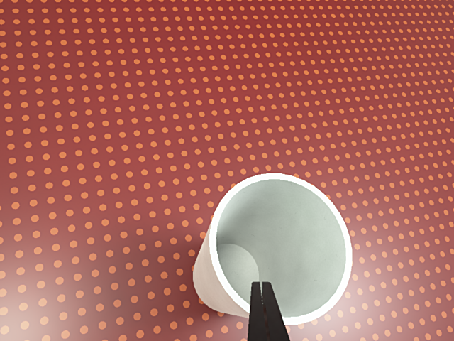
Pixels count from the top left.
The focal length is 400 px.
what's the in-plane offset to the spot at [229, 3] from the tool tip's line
0.01 m to the left / 0.12 m up
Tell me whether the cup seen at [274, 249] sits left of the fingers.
no
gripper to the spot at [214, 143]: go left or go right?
left
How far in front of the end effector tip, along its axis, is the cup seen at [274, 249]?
roughly 0.11 m
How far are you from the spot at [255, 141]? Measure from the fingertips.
roughly 0.21 m
